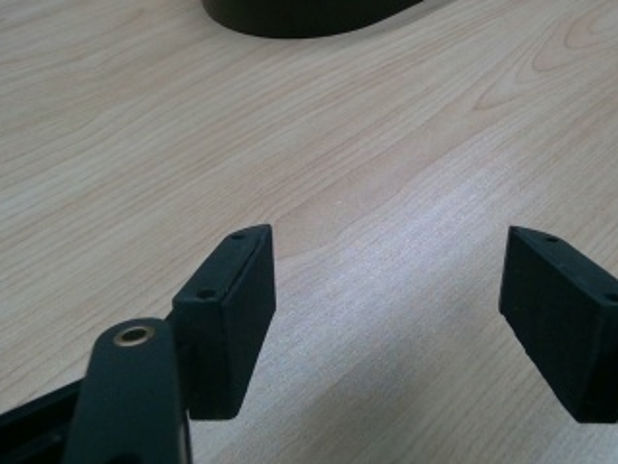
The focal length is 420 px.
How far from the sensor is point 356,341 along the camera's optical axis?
133mm

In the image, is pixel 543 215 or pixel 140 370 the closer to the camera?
pixel 140 370

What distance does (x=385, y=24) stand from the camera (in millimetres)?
247

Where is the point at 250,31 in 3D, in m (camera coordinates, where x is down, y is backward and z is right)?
(-0.119, -0.254, -0.034)

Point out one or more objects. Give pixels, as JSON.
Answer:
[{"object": "black oval tray", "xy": [309, 14]}]

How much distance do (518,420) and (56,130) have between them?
0.235 metres

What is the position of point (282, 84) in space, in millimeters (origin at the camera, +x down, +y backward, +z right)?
(-78, -222, -13)

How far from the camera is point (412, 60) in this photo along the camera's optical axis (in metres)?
0.222

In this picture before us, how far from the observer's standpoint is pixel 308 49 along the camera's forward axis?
0.239 meters

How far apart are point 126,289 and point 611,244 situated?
0.175 metres

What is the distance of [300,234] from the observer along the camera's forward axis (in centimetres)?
16.1

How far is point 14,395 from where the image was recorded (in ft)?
0.453

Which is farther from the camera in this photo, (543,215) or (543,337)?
(543,215)

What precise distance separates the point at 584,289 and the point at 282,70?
199 mm

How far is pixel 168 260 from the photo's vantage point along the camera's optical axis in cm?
16.2

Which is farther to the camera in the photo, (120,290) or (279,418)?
(120,290)

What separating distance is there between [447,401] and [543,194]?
0.092 meters

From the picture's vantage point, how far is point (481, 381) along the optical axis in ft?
0.392
